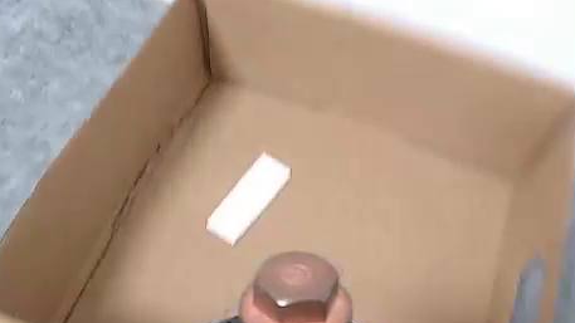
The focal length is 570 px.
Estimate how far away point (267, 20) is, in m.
0.281
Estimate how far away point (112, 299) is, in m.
0.263
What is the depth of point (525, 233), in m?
0.267
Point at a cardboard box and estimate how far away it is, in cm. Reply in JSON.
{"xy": [428, 151], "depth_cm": 32.0}
